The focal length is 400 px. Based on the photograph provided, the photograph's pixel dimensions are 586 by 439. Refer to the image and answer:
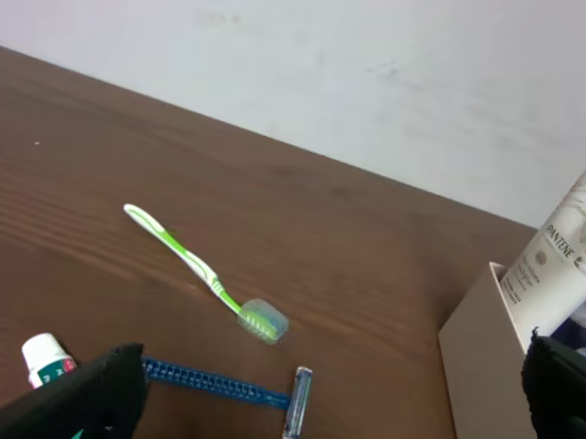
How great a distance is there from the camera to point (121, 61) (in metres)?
0.580

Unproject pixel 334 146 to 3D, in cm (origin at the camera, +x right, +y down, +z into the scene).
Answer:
(6.4, -11.2, 60.2)

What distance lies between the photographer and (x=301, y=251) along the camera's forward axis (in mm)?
399

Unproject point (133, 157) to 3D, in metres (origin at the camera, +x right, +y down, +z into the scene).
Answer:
(-0.174, -0.069, 0.453)

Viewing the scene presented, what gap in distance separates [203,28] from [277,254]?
344 millimetres

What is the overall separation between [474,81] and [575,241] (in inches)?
14.19

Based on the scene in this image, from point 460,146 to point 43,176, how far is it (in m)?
0.518

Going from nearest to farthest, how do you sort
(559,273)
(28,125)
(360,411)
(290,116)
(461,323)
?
(559,273) < (360,411) < (461,323) < (28,125) < (290,116)

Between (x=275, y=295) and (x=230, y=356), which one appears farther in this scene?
(x=275, y=295)

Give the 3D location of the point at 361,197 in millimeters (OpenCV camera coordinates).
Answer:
(93, -30, 531)

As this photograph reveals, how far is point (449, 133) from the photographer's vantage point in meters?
0.565

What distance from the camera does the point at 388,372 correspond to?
305 mm

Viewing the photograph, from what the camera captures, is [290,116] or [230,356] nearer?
[230,356]

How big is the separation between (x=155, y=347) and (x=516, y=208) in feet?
1.888

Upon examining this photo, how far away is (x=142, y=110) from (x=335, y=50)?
27.3cm

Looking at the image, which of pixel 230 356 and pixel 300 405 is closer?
pixel 300 405

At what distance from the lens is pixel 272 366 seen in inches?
11.12

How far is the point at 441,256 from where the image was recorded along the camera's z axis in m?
0.468

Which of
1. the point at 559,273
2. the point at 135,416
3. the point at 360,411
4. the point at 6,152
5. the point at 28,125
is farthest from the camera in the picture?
the point at 28,125

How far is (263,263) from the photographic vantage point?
370 millimetres

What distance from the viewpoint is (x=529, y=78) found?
1.670 feet

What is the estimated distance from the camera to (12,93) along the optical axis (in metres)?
0.491

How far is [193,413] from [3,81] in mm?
483
